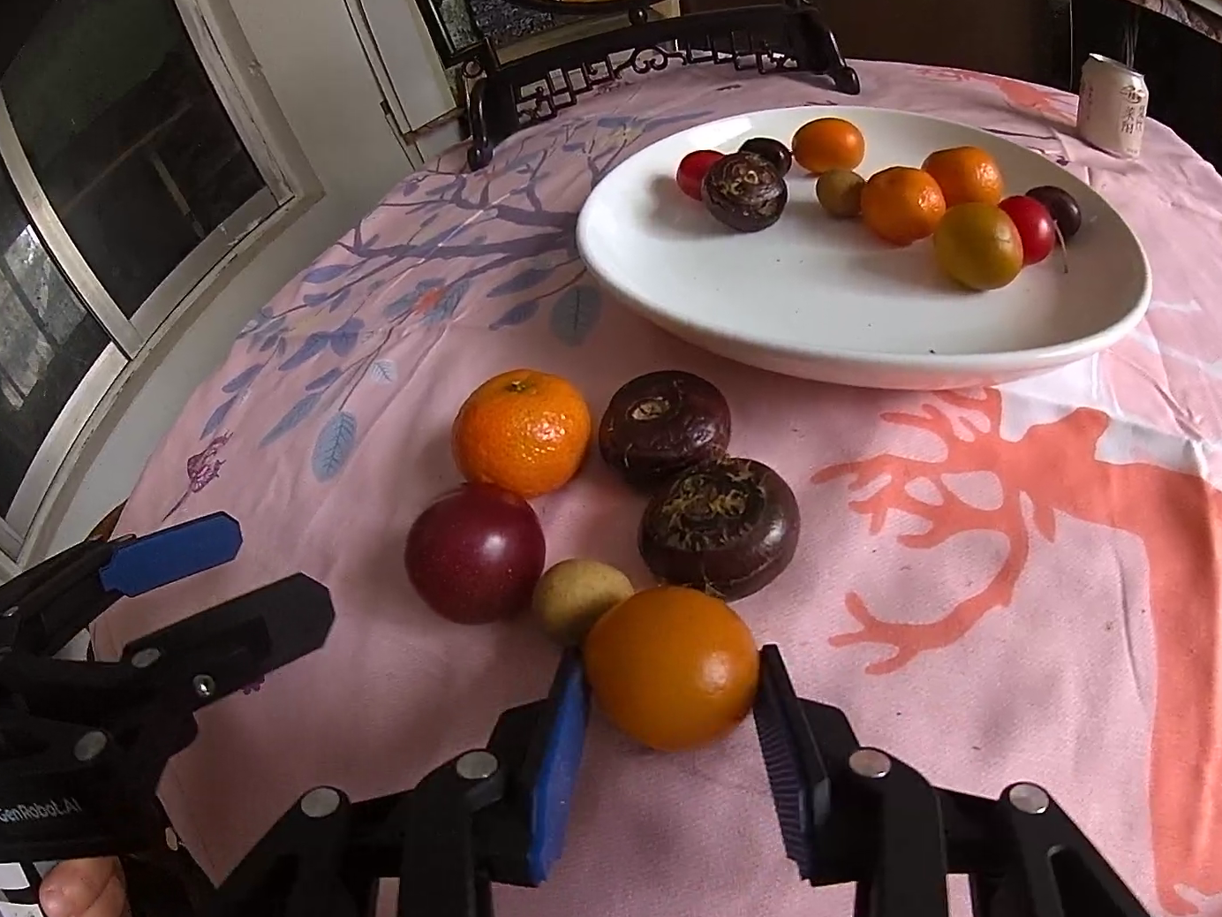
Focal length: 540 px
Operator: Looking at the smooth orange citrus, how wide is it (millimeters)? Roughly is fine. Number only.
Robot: 35
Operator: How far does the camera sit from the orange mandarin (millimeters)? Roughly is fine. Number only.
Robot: 150
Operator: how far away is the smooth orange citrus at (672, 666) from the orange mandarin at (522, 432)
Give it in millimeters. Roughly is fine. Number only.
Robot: 84
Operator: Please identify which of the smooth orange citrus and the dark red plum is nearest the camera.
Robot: smooth orange citrus
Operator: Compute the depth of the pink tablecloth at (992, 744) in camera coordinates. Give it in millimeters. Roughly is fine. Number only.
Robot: 106
